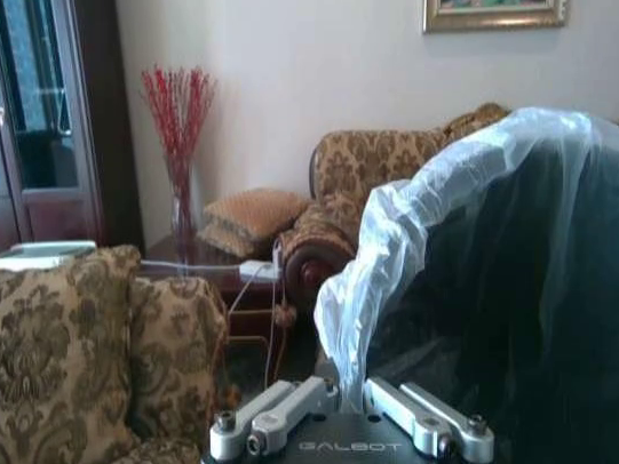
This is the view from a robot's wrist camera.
- How far away does pixel (452,125) sit from the point where this was shot?
- About 2.12 m from the camera.
- From the camera's point of view, is pixel (96,272) more than 0.6 m away? (yes/no)
- Yes
- How far apart are pixel (96,272) and pixel (380,165) in real space, point to point?
- They're about 1.40 m apart.
- Checking: how far is pixel (380,165) from my camera right now?
- Maybe 1.94 m.
